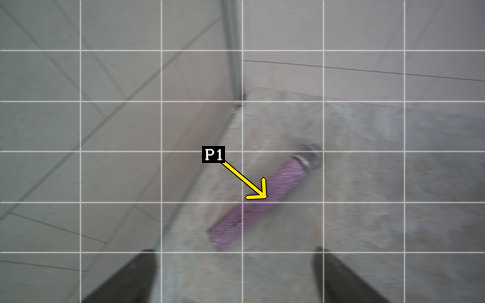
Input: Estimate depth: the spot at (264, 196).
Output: 0.258 meters
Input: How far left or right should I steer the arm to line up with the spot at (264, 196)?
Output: Right: 0.044 meters
